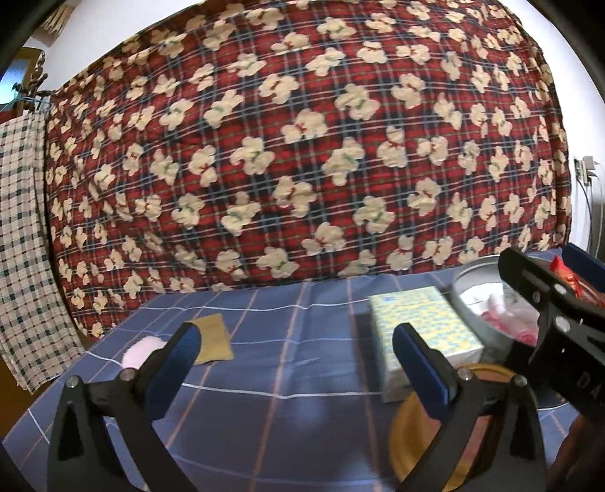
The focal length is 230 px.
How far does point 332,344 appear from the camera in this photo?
0.883ft

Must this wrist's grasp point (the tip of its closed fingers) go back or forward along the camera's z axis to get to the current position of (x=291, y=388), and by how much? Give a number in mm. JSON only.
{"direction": "forward", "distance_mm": 78}

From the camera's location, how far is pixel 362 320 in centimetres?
30.7

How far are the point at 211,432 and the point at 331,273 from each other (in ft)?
1.150

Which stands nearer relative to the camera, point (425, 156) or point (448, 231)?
point (425, 156)

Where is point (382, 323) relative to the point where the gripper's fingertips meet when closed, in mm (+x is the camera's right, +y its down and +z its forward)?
(86, 28, 81)

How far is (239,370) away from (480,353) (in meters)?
0.251

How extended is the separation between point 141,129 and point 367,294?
1.858 feet

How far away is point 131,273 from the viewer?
1.706 feet

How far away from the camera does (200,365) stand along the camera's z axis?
0.254 metres

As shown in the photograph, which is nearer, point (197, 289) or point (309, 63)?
point (309, 63)

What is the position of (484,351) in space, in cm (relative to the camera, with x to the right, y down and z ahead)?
(16.6, 8.1, 14.1)

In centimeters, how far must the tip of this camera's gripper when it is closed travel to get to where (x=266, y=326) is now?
21.4

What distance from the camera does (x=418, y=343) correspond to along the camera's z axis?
0.277ft

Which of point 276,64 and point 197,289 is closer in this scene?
point 276,64

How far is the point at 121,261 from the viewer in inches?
20.05

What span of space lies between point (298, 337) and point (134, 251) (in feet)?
1.575

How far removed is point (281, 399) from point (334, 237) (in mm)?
292

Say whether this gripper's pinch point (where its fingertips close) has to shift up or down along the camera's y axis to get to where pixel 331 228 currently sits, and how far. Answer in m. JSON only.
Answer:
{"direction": "up", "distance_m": 0.089}

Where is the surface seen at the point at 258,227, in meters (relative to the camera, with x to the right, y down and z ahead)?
(-0.068, -0.057, 0.414)

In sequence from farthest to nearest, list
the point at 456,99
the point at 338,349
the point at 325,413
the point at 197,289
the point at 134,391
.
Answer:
the point at 197,289
the point at 456,99
the point at 338,349
the point at 325,413
the point at 134,391

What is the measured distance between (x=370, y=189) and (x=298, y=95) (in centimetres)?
21.1

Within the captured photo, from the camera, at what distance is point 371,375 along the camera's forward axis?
20.7 cm

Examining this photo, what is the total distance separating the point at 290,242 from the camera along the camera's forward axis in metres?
0.422

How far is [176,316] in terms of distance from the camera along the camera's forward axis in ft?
1.275

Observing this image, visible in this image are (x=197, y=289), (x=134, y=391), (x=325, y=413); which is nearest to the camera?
(x=134, y=391)

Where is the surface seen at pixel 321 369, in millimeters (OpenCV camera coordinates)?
(28, 120, 229)
